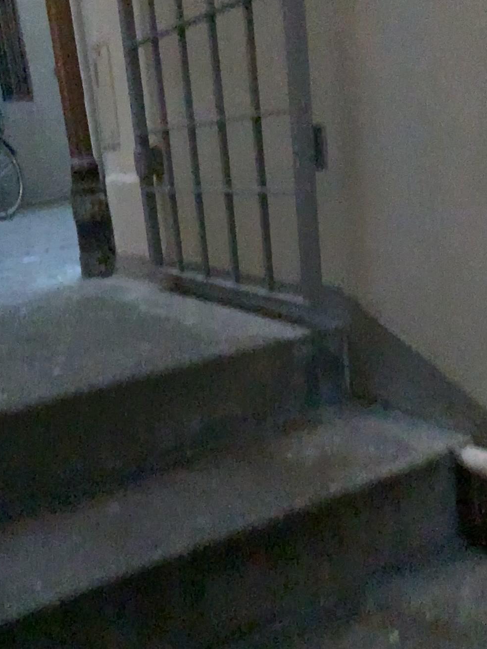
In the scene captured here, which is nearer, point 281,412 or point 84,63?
point 281,412

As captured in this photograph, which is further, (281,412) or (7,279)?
(7,279)

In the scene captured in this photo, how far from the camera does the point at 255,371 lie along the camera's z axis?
1.52 meters

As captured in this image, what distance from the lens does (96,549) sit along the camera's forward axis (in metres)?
1.08

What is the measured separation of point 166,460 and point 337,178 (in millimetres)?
634

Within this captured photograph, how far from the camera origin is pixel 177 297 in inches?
78.6

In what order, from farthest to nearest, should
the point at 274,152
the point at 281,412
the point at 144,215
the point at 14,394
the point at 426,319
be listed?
the point at 144,215 > the point at 274,152 > the point at 281,412 > the point at 426,319 > the point at 14,394

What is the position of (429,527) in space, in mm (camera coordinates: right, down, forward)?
(326, 355, 1371)

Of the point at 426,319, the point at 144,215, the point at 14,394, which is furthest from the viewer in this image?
the point at 144,215

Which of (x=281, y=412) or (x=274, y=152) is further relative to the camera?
(x=274, y=152)

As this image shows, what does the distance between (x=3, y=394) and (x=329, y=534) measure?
0.59 m

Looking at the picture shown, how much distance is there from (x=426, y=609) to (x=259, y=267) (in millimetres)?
934

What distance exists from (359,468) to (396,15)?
0.75 m

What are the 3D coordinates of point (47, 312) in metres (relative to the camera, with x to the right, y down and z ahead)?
(-0.47, -0.03, 1.88)

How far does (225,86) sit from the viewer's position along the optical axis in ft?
6.02

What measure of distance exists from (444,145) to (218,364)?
550 millimetres

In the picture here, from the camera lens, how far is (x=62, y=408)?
1331mm

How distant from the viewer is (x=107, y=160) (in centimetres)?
242

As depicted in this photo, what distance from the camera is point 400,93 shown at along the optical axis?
1353mm

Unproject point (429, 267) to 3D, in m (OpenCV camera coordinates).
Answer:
(0.33, -0.10, 1.39)

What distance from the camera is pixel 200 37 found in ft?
6.16

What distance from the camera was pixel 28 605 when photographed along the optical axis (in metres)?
1.02

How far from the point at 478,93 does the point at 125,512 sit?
0.83m
